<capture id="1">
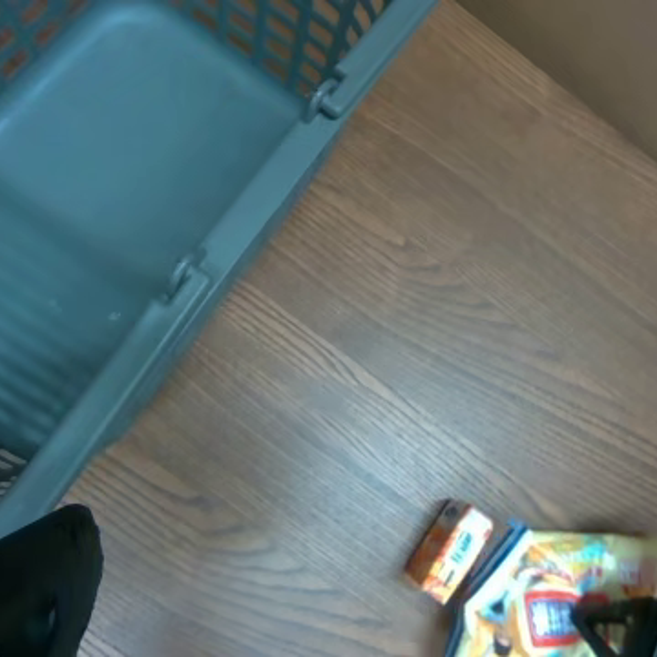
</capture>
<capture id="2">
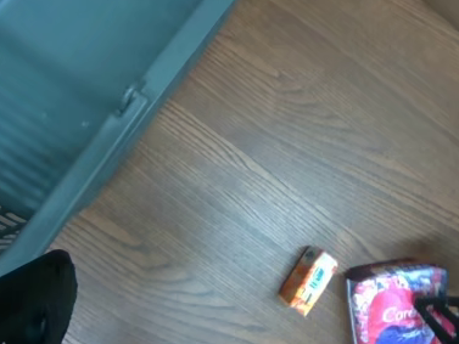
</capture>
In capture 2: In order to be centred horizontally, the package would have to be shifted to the left.
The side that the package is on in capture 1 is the right.
